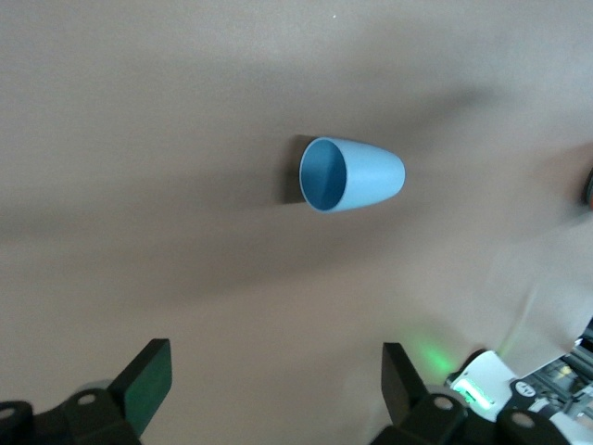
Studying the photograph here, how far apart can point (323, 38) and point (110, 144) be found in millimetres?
223

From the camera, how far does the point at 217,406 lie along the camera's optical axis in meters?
0.492

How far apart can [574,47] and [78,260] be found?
0.743 metres

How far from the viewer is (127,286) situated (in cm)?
35.6

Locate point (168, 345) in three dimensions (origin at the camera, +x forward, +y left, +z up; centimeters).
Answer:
(15.1, 5.5, -5.0)

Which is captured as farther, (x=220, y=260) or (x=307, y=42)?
(x=220, y=260)

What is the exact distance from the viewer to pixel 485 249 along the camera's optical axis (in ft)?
2.233

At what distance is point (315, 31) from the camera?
34.6cm

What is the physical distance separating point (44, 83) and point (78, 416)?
0.851 feet

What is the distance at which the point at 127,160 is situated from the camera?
310mm

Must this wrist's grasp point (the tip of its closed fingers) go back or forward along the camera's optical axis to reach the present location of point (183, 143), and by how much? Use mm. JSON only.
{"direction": "forward", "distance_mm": 163}

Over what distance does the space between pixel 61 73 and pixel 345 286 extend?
40.6 cm

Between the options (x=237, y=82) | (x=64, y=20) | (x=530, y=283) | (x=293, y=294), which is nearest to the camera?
(x=64, y=20)

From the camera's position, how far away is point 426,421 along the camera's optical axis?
0.317 feet

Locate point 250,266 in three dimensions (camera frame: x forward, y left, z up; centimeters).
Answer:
(42.2, 5.7, -4.7)

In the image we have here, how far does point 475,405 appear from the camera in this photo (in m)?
0.807

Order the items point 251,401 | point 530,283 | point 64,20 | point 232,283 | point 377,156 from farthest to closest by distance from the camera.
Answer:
point 530,283 → point 251,401 → point 232,283 → point 377,156 → point 64,20

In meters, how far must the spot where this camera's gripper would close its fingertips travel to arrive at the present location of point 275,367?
0.382

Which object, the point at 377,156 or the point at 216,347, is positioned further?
the point at 216,347

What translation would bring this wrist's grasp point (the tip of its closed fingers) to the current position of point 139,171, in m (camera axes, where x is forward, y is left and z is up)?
(0.154, 0.132, 0.111)

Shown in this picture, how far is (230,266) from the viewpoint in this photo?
40.8cm

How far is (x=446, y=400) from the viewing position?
0.342ft

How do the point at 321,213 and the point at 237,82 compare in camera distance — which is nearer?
the point at 237,82

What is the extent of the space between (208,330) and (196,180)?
188 mm

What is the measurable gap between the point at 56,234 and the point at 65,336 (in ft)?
0.358

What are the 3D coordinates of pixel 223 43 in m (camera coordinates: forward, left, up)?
(0.309, 0.066, 0.159)

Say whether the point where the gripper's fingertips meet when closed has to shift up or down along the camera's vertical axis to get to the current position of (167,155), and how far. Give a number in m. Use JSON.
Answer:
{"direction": "up", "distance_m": 0.127}
